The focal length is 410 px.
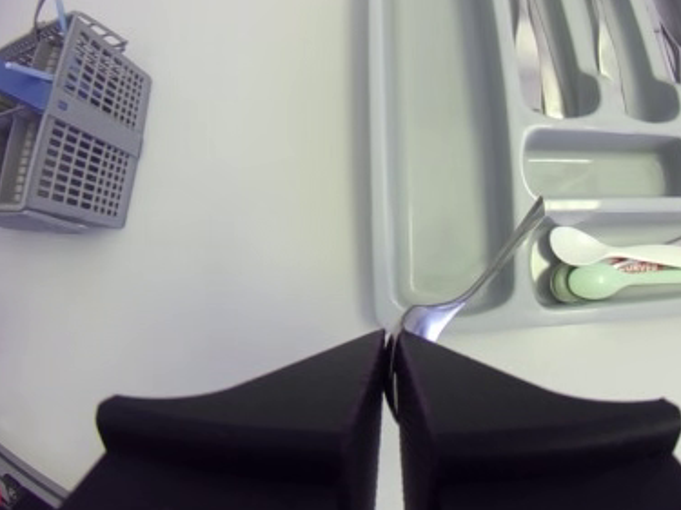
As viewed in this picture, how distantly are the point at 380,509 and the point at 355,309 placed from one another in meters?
0.15

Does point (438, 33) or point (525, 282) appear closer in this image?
point (525, 282)

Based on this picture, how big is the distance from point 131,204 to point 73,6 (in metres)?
0.34

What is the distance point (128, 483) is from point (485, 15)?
1.026 ft

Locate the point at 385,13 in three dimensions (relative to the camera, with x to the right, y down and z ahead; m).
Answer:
(0.026, -0.162, 0.243)

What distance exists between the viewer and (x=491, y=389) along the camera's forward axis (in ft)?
0.19

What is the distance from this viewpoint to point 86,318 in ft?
1.09

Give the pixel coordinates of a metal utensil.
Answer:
[445,311]

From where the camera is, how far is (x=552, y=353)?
0.810ft

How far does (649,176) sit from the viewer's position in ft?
0.74

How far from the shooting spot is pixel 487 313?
228 millimetres

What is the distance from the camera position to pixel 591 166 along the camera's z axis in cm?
23.7

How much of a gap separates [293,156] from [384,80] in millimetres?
92

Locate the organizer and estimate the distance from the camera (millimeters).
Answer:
[431,107], 274 millimeters

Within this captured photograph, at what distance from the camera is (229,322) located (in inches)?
11.73

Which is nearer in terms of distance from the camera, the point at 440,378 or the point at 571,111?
the point at 440,378

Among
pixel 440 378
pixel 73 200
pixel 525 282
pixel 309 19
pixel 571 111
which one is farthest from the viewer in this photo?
pixel 309 19

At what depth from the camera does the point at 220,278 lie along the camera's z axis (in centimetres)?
30.2

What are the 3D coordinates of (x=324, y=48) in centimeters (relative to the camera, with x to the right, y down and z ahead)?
(-1.7, -16.3, 29.9)
